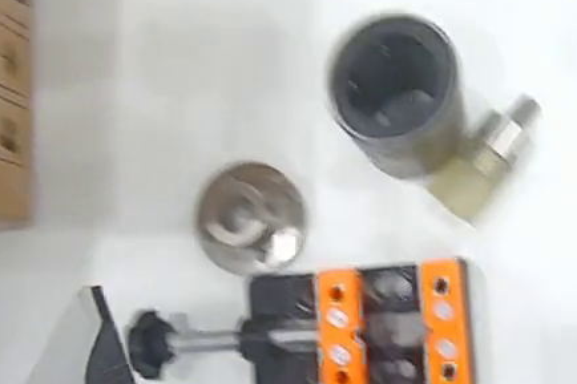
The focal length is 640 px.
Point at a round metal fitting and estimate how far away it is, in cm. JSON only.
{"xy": [249, 217], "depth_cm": 30.9}
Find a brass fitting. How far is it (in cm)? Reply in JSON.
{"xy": [489, 160], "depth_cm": 28.9}
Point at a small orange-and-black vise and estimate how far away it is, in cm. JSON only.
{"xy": [370, 331], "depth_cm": 28.5}
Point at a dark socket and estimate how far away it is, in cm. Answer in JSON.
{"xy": [395, 95], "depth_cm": 28.1}
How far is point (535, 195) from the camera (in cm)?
29.5
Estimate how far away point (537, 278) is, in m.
0.292
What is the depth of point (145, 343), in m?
0.300
